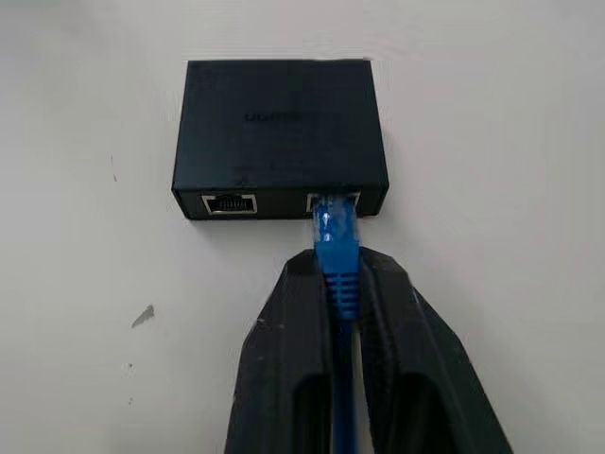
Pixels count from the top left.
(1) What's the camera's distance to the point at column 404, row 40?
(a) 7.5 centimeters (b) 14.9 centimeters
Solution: (b)
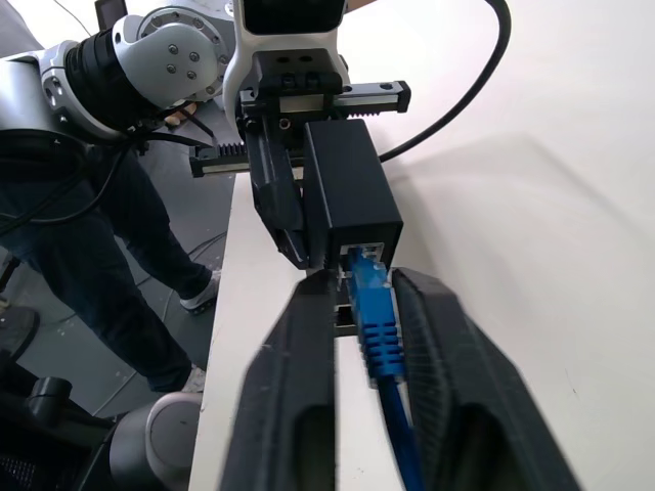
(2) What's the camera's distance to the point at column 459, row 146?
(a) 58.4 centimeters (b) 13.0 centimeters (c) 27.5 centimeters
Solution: (c)
